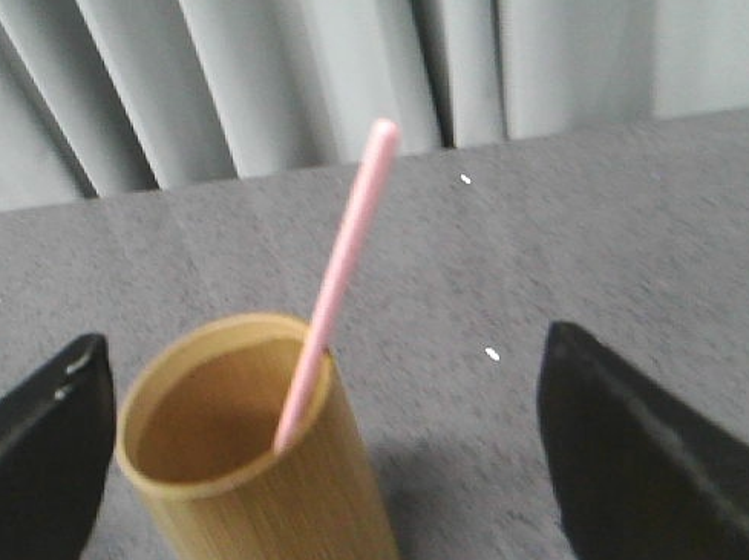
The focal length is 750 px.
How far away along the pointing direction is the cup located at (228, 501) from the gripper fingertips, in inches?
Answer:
Around 3.5 in
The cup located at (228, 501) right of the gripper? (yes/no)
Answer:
No
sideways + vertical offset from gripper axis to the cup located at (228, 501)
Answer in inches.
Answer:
Left by 1.3 in; down by 4.3 in
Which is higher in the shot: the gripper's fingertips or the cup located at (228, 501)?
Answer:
The gripper's fingertips
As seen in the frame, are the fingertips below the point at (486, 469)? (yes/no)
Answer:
No
